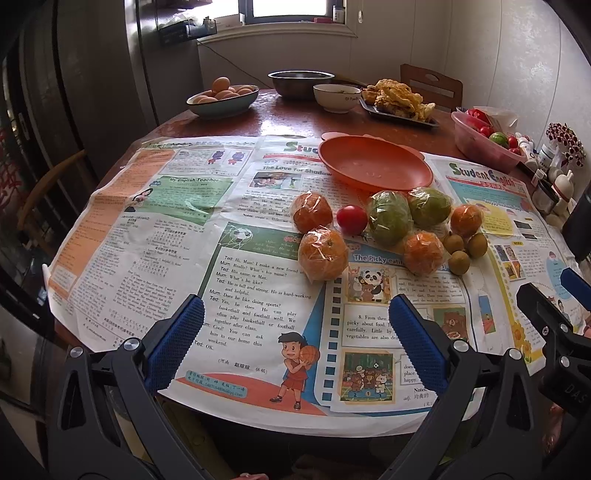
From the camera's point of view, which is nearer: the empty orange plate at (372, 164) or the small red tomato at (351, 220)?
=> The small red tomato.
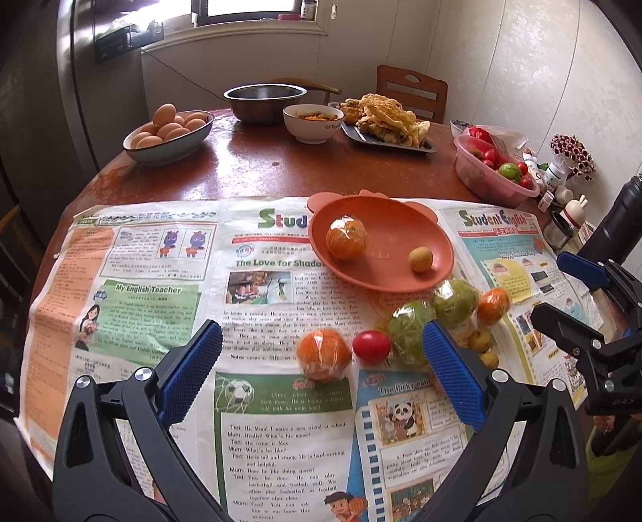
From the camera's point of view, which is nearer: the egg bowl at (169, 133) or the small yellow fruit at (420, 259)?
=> The small yellow fruit.
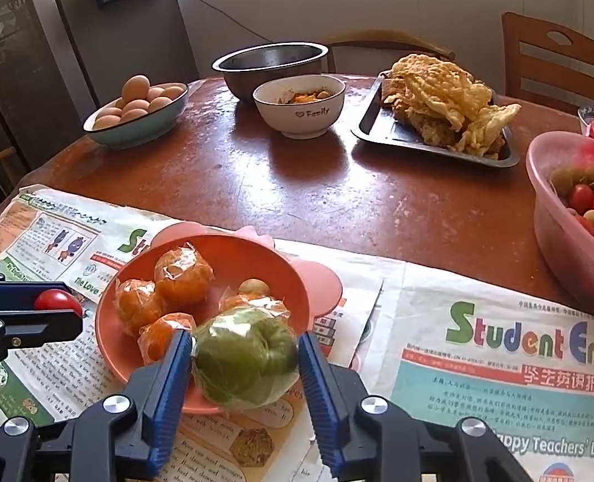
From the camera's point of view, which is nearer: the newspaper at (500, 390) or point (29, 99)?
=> The newspaper at (500, 390).
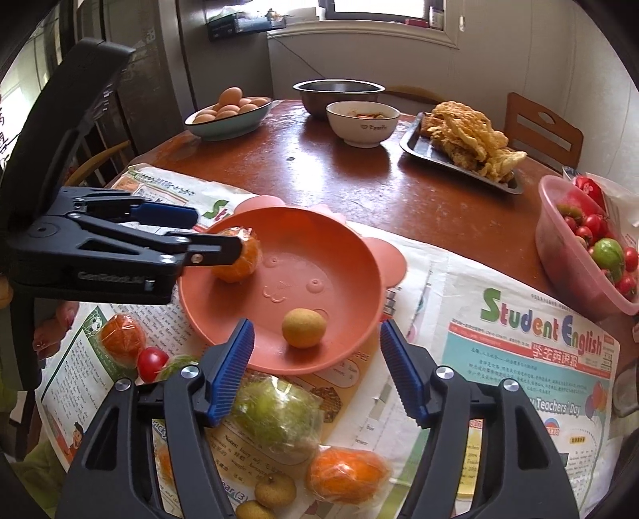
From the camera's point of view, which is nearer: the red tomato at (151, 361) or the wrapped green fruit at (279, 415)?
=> The wrapped green fruit.
